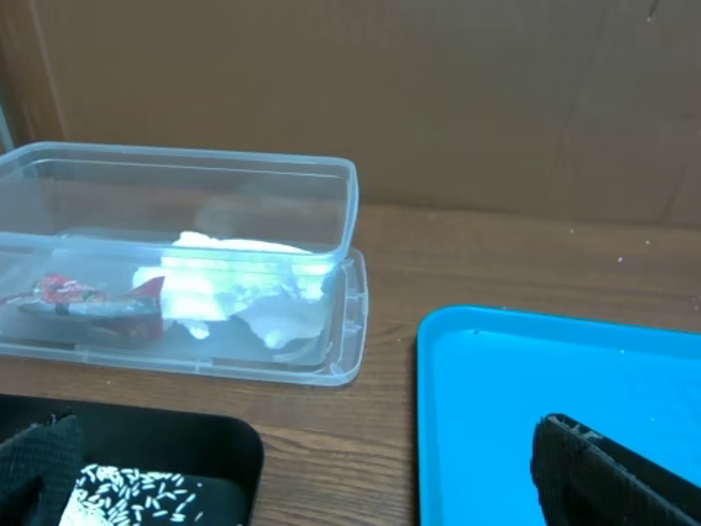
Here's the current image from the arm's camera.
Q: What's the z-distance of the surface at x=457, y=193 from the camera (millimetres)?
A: Approximately 616 millimetres
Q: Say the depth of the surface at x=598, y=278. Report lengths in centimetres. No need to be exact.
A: Approximately 50 centimetres
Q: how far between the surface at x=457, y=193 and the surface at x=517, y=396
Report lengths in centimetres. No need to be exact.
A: Approximately 33 centimetres
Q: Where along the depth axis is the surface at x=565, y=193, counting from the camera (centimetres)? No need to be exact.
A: Approximately 60 centimetres
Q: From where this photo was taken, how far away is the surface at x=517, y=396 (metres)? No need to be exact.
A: Approximately 0.34 metres
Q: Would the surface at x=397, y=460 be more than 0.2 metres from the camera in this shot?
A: Yes
